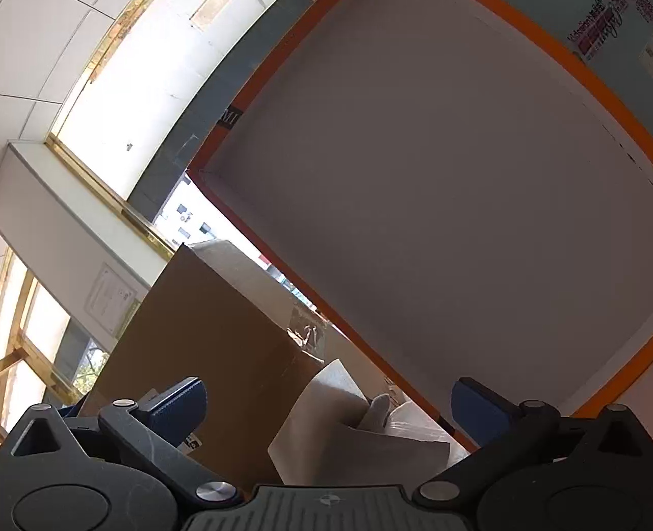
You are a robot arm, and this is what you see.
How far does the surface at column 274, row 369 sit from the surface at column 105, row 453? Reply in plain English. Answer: Just about 264 millimetres.
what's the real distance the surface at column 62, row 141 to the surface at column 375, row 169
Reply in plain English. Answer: I'd say 2801 millimetres.
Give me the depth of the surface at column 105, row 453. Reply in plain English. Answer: Maybe 73 millimetres.
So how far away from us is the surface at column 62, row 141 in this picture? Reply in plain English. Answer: Maybe 2112 millimetres.
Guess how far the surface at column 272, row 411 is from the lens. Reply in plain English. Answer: Roughly 338 millimetres from the viewpoint.
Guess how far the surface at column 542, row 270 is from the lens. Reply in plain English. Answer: The depth is 206 millimetres.
